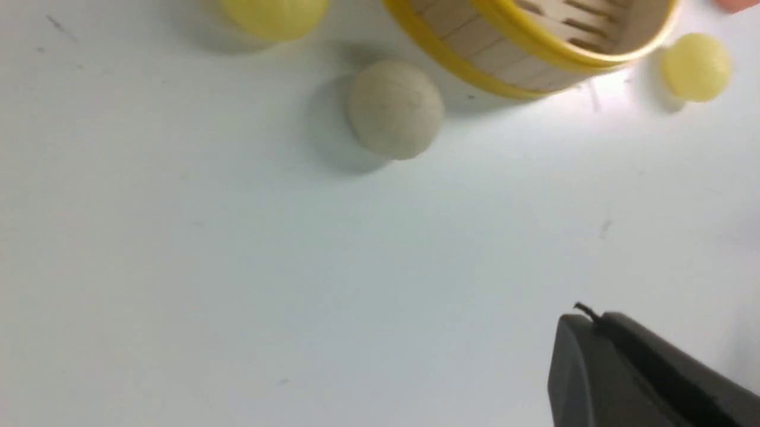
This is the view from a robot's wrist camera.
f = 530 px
the off-white bun span across: 50 mm
distance from camera to the steamer basket: 288 mm
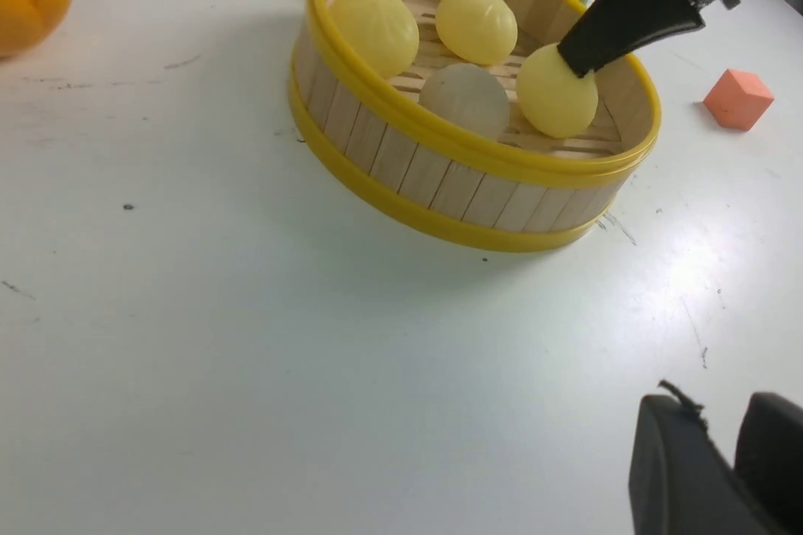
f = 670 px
the orange cube span across: 47 mm
distance from camera to the orange cube: 571 mm
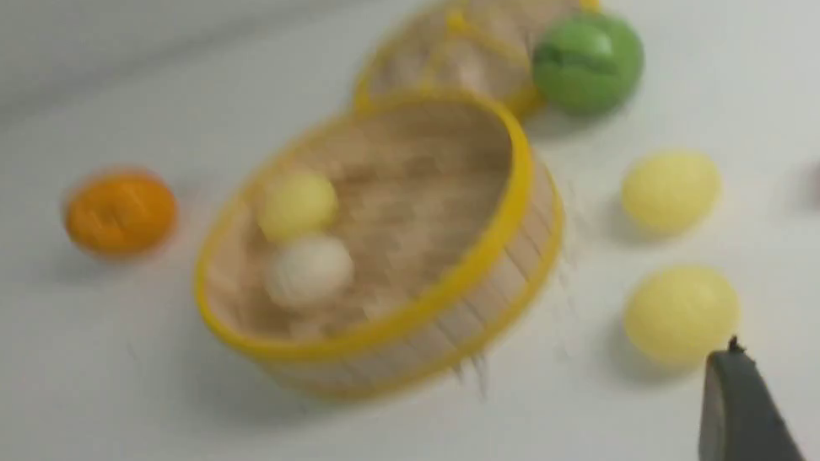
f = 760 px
the steamer basket @ (447, 227) span across: 195 mm
distance from camera to the steamer basket @ (447, 227): 451 mm
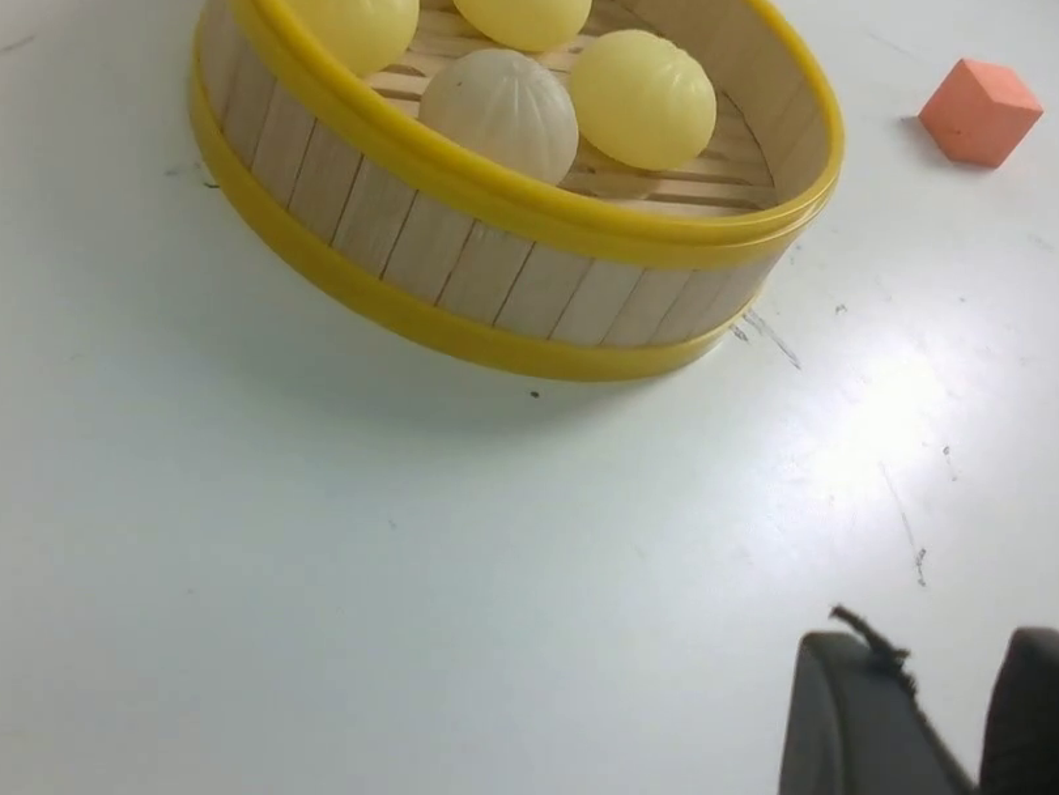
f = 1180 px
distance from camera to the basket: 350 mm
